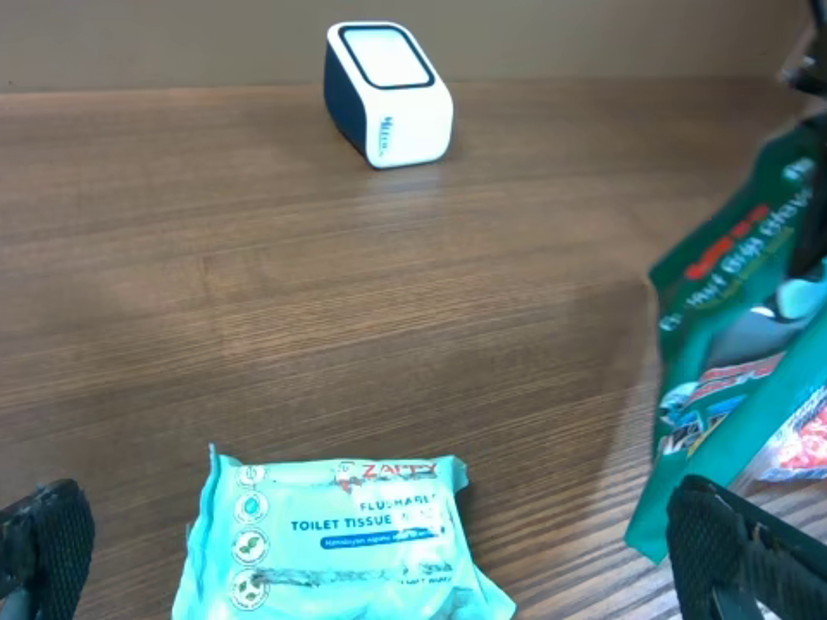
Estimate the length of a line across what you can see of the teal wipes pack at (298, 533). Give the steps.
Real span: about 10.9 cm
Opposite edges: (190, 533), (464, 533)
Span in pixels = 464 - 190 = 274 px
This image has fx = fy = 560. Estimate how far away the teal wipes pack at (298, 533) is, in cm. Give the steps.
Distance = focal length * real span / span in pixels = 560 * 10.9 / 274 = 22.3 cm
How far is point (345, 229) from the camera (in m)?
0.424
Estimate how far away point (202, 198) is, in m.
0.430
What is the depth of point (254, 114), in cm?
54.8
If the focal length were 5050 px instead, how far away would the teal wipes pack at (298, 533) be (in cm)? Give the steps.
Distance = focal length * real span / span in pixels = 5050 * 10.9 / 274 = 200.9 cm
